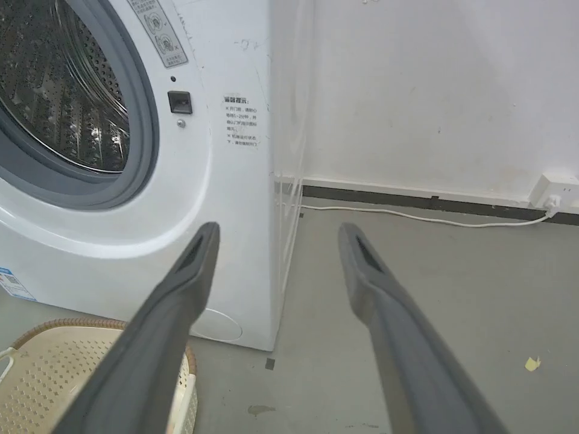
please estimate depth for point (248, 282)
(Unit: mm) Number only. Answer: 423
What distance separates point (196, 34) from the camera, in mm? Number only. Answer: 230
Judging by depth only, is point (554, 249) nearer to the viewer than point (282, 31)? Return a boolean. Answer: false
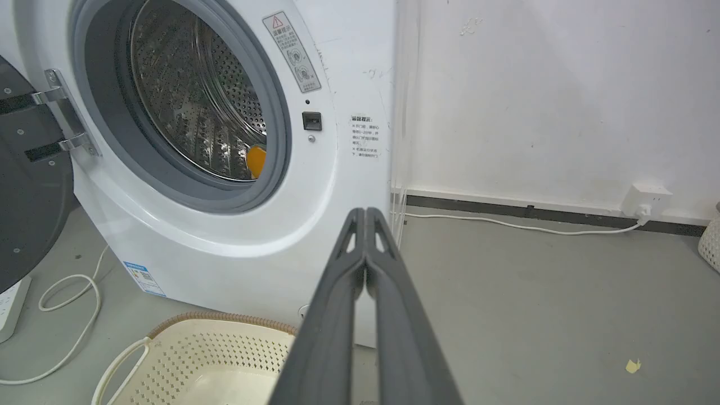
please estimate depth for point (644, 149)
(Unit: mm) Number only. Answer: 709
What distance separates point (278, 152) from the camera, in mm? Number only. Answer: 363
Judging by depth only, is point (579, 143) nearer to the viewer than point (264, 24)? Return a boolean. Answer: false
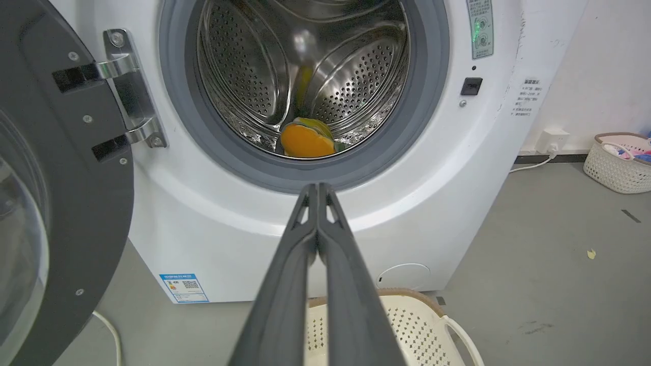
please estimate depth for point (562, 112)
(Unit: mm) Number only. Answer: 923
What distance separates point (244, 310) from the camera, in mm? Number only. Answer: 554
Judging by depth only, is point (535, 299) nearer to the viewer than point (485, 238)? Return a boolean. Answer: true
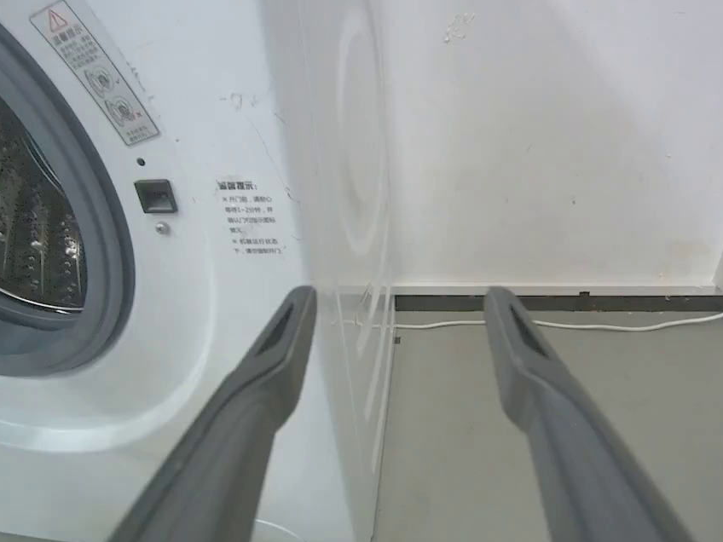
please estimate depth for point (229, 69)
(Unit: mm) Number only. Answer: 208
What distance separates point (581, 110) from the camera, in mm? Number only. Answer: 668
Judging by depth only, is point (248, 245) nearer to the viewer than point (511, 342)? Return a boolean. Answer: false
